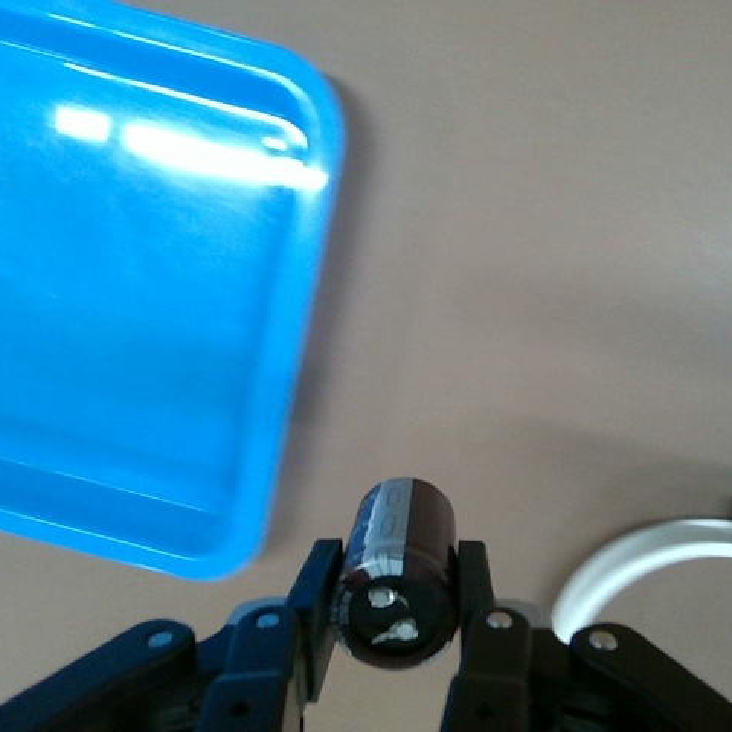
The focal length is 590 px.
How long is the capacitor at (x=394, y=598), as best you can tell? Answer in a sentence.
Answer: At its longest, the capacitor at (x=394, y=598) measures roughly 0.049 metres.
